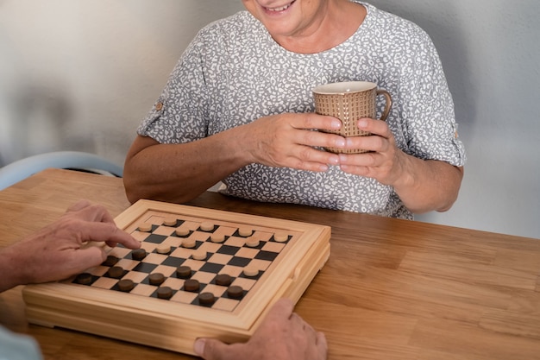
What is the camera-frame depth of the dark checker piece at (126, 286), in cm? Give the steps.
Opposite edges: (117, 284), (136, 284)
Physical size across the line of sight ≈ 3.2 cm
Size in pixels = 136 - 117 = 19 px
Focal length ≈ 740 px
Distance = focal length × physical size / size in pixels = 740 × 3.2 / 19 = 124.6 cm
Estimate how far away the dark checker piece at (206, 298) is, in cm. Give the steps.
Opposite edges: (198, 298), (215, 298)
Physical size across the line of sight ≈ 2.8 cm
Size in pixels = 215 - 198 = 17 px
Distance = focal length × physical size / size in pixels = 740 × 2.8 / 17 = 121.9 cm
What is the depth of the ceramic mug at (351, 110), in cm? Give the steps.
Opposite edges: (313, 104), (392, 104)
Physical size across the line of sight ≈ 14.7 cm
Size in pixels = 392 - 313 = 79 px
Distance = focal length × physical size / size in pixels = 740 × 14.7 / 79 = 137.7 cm
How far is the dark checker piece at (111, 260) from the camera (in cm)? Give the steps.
Opposite edges: (101, 265), (119, 259)
Physical size across the line of sight ≈ 3.4 cm
Size in pixels = √((119 - 101)² + (265 - 259)²) = 19 px
Distance = focal length × physical size / size in pixels = 740 × 3.4 / 19 = 132.4 cm
